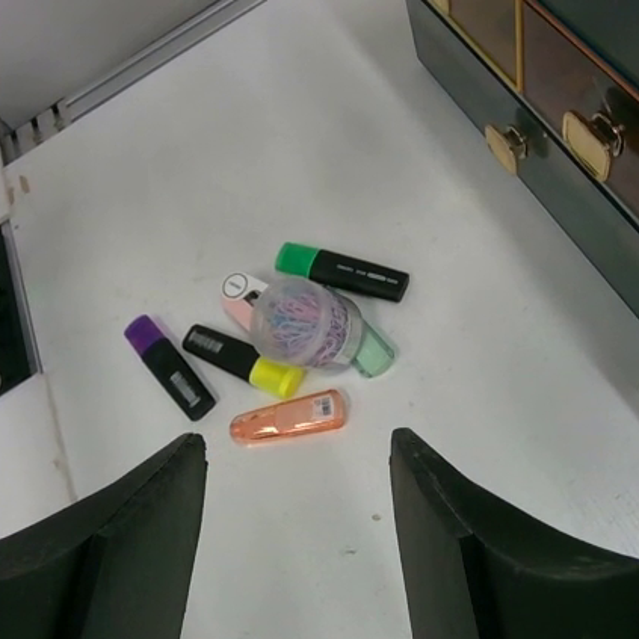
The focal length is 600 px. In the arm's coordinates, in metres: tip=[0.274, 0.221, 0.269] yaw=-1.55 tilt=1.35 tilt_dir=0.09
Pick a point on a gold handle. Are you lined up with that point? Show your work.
Gold handle: pixel (508, 144)
Where the gripper would land if lowered vertically: (422, 572)
Error right in the picture ~ 0.087 m
Error up in the picture ~ 0.259 m
Picture right, in the arm's axes = (cos(yaw), sin(yaw)) = (cos(-1.55), sin(-1.55)) = (0.021, -1.000)
Picture up, in the arm's axes = (-sin(yaw), cos(yaw)) = (1.000, 0.021)
Move = error right * picture right + error up * picture up = 0.087 * (0.021, -1.000) + 0.259 * (1.000, 0.021) = (0.261, -0.082) m
Goal = tip + move = (0.274, 0.221) + (0.261, -0.082) = (0.535, 0.139) m
Distance to move = sqrt(0.261**2 + (-0.082)**2) = 0.274 m
Lined up (within 0.02 m)? 0.274 >= 0.02, so no
